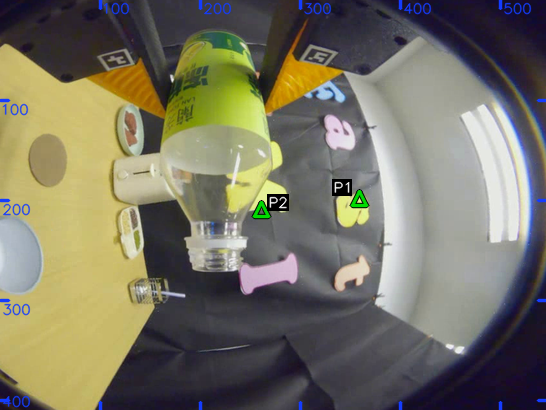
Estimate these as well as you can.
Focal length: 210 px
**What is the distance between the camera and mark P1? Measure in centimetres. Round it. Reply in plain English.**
Relative to the camera, mark P1 sits at a depth of 105 centimetres.

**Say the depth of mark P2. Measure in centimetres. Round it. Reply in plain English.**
Mark P2 sits 84 centimetres from the camera.

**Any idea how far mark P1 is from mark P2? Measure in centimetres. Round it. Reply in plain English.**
The direct distance between mark P1 and mark P2 works out to 56 centimetres.

